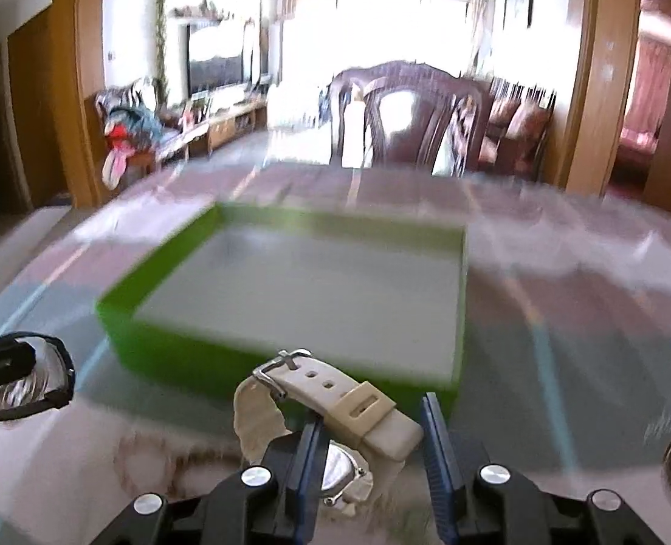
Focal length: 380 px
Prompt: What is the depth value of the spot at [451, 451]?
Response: About 3.1 inches from the camera.

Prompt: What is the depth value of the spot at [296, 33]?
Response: About 190.2 inches from the camera.

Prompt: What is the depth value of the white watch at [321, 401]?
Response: About 4.1 inches from the camera.

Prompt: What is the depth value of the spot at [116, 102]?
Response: About 102.4 inches from the camera.

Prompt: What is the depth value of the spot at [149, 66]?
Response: About 119.5 inches from the camera.

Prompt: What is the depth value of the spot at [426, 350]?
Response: About 11.8 inches from the camera.

